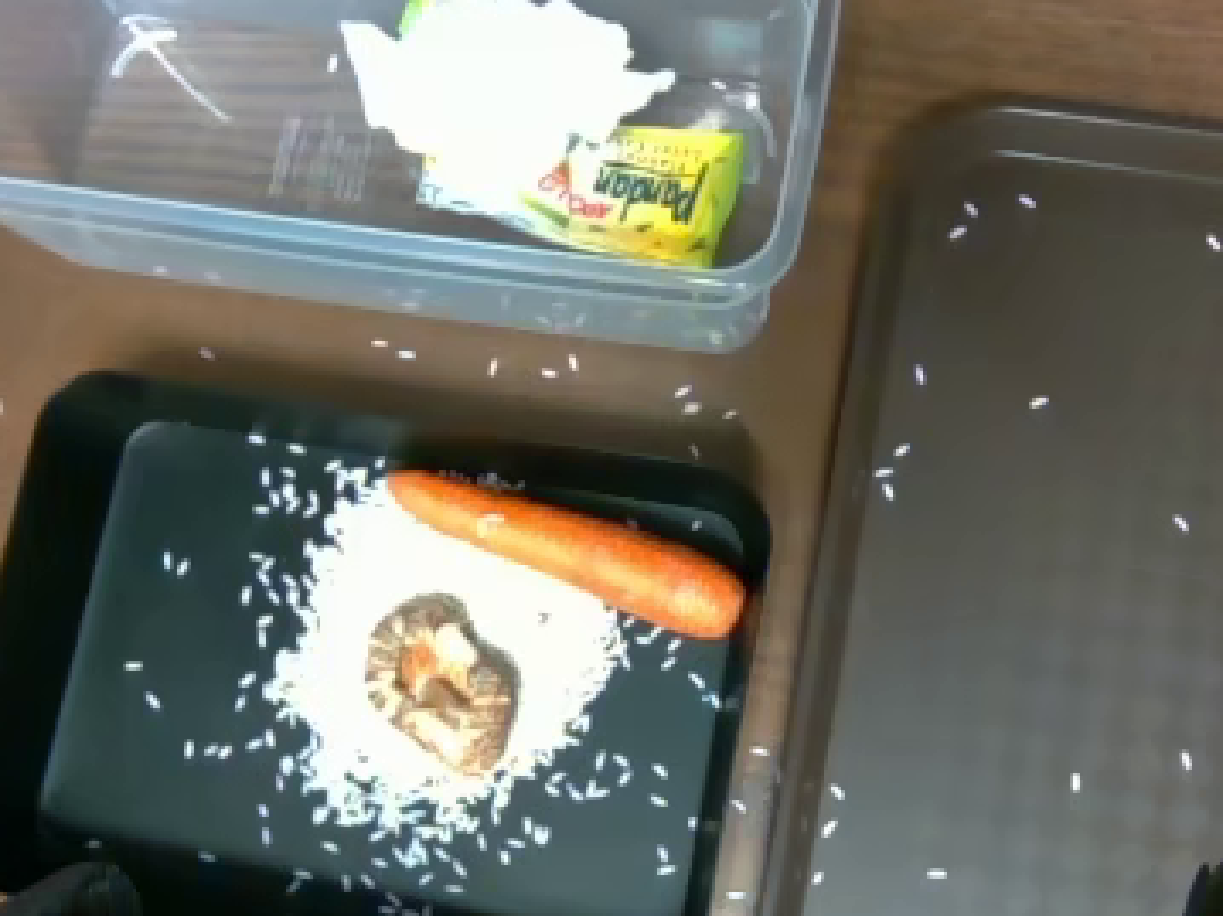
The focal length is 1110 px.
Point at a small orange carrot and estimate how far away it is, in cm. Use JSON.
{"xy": [635, 570], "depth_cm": 38.7}
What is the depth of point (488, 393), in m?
0.43
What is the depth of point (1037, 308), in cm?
41.4
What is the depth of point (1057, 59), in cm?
43.2
